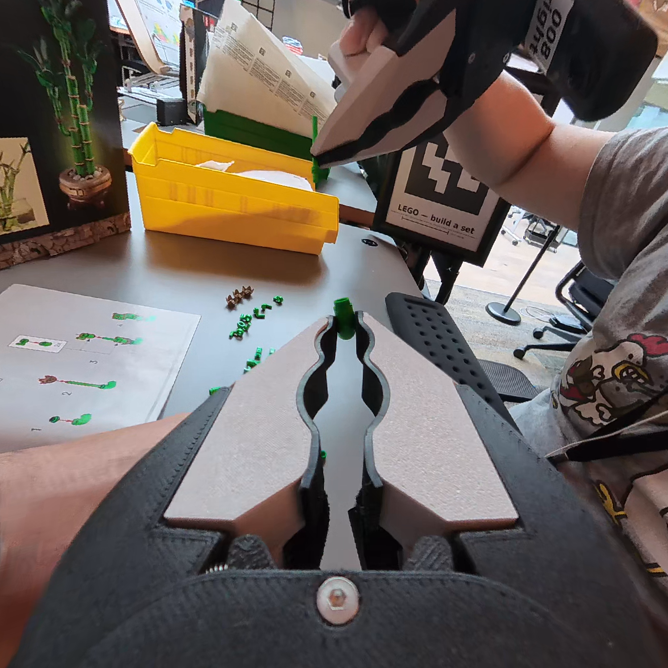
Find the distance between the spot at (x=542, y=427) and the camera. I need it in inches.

14.8 in

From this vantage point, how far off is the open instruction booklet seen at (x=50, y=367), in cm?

30.2 cm

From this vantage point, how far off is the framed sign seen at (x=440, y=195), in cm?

69.7 cm

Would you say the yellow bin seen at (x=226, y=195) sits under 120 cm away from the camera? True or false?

true

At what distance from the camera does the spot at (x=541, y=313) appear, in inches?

100.9 in

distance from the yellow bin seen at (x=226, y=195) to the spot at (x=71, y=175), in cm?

17.7 cm

